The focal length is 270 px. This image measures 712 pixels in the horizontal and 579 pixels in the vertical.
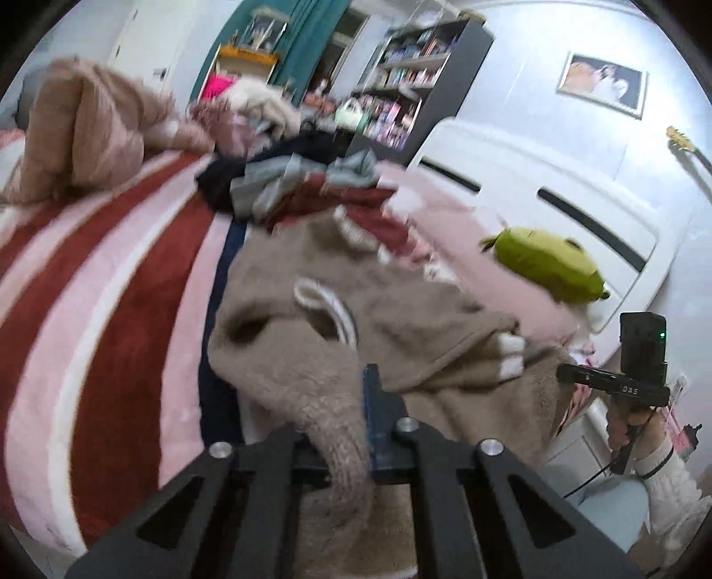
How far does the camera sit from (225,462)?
0.201 ft

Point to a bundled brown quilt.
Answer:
(89,129)

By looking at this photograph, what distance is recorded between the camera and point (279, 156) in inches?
18.02

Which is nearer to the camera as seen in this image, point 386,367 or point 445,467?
point 445,467

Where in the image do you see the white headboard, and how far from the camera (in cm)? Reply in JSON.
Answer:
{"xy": [556, 178], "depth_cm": 79.2}

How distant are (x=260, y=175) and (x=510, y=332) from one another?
1.508ft

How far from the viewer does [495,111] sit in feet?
3.82

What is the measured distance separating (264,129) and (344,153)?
608 mm

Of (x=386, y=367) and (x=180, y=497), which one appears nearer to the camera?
(x=180, y=497)

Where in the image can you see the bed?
[111,320]

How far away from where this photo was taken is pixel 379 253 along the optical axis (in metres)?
0.45

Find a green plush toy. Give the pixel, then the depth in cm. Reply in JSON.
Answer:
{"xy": [547, 263], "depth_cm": 59.9}

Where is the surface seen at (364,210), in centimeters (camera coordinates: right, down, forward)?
(2.0, -17.0, 49.0)

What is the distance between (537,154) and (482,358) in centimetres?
113.8

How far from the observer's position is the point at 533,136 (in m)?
0.97

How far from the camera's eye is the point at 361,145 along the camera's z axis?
1.44m

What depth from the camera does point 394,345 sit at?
0.26 meters

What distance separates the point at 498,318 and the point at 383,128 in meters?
2.08

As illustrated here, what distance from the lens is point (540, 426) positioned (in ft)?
0.69

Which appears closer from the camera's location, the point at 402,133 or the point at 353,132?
the point at 353,132

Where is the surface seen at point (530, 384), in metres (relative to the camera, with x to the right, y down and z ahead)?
(0.194, 0.090, 0.244)
